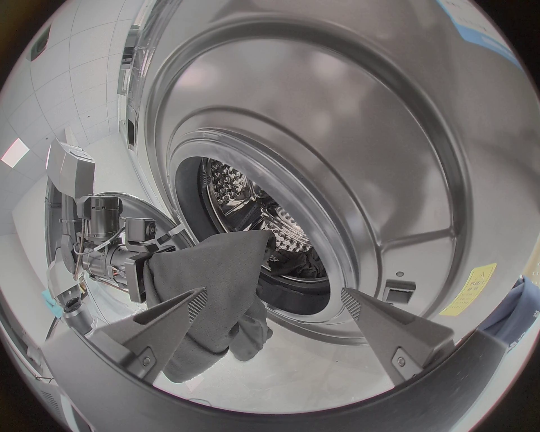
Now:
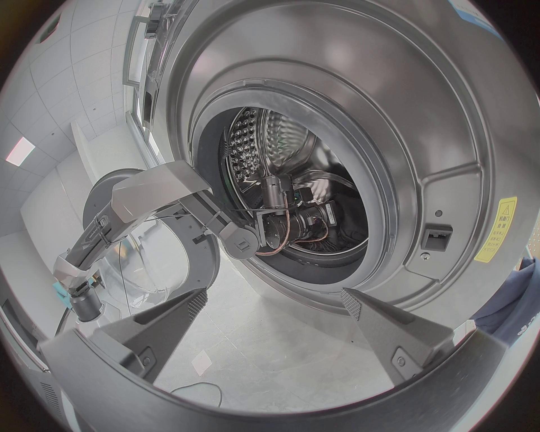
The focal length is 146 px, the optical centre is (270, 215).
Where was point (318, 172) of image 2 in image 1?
hidden
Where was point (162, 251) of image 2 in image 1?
hidden
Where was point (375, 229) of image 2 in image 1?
[334, 280]
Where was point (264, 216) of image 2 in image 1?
moved
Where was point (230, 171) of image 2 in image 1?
[211, 197]
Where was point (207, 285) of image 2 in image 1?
hidden
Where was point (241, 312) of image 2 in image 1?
hidden
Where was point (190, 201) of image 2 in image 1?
moved
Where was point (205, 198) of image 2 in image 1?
moved
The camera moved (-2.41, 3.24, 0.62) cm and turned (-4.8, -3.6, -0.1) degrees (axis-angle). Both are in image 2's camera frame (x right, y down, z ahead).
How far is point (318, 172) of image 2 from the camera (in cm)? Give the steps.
In image 1: hidden, so can't triangulate
Depth by eye: about 40.8 cm
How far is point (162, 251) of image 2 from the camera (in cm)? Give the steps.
In image 1: hidden, so can't triangulate
Depth by eye: about 30.0 cm
